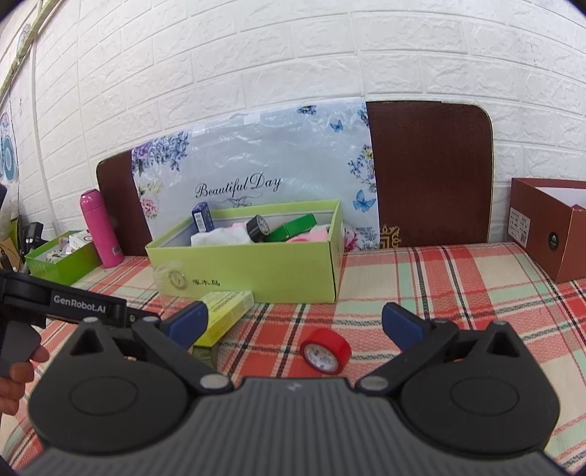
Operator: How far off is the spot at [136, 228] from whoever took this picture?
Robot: The spot at [136, 228] lies at roughly 579 millimetres from the camera.
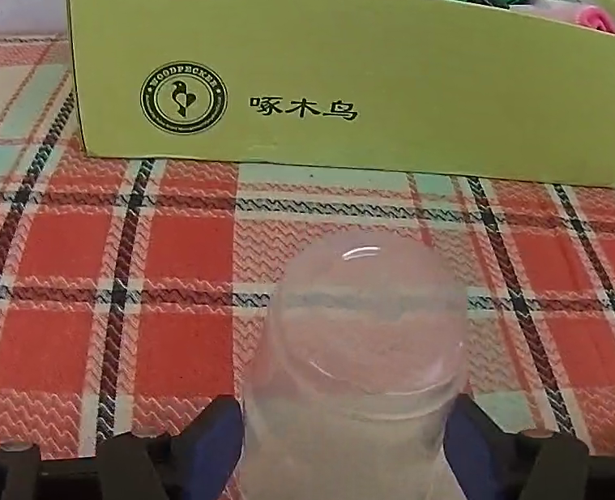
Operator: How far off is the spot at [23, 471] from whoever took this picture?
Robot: The spot at [23, 471] lies at roughly 84 millimetres from the camera.
